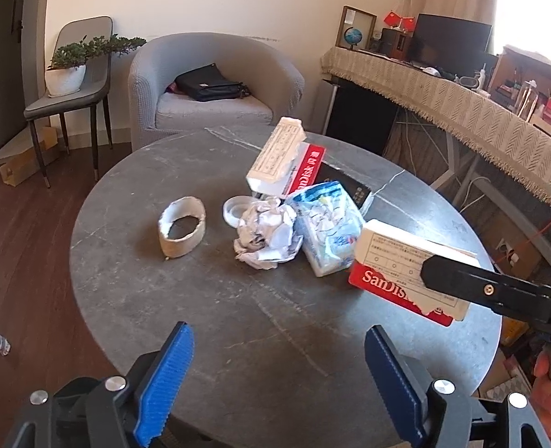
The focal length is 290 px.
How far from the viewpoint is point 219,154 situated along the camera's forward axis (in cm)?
37.6

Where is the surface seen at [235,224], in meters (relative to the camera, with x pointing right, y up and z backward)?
(-0.036, 0.000, -0.258)

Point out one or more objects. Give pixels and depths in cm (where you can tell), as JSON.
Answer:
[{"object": "chair", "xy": [73, 99], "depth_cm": 94.7}, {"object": "open red-and-white carton", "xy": [285, 162], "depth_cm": 24.7}, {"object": "round grey table", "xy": [206, 317], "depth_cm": 18.1}, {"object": "blue packet", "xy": [329, 227], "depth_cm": 23.1}, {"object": "crumpled paper", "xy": [265, 239], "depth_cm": 21.2}, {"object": "cardboard ring", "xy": [182, 233]}]

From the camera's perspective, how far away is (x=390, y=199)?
35.7 centimetres

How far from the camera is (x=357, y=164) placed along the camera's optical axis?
43.1 centimetres

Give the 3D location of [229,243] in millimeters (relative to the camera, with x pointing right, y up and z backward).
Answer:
(-40, -16, -243)

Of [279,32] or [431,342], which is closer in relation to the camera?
[431,342]

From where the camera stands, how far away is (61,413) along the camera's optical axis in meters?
0.055

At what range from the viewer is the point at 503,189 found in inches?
34.61

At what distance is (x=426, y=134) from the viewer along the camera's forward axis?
57.36 inches

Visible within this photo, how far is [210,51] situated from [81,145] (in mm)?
980

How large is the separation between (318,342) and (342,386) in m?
0.035

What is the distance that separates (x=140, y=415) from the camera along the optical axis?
0.195 feet

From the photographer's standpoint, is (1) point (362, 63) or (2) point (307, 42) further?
(2) point (307, 42)

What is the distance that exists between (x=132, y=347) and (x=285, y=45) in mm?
1789

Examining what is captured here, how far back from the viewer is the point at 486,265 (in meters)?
0.282

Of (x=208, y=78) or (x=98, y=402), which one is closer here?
(x=98, y=402)

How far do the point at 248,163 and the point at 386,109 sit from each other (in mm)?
1558
